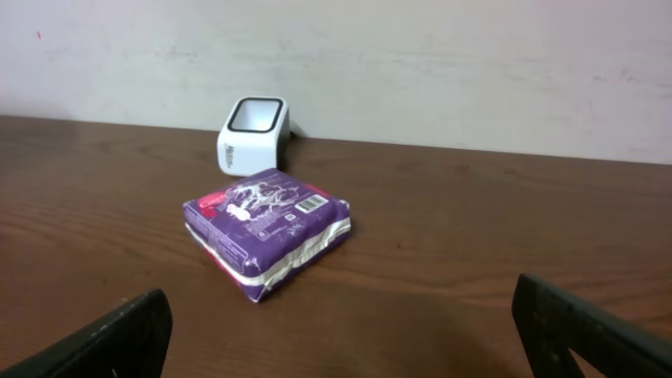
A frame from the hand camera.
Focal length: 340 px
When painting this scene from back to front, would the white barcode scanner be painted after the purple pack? No
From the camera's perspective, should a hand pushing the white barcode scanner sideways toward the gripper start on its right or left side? Left
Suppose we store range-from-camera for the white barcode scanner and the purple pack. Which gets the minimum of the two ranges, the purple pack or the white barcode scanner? The purple pack
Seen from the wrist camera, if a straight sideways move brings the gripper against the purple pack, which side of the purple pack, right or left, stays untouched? Left
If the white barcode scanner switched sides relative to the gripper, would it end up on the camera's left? No
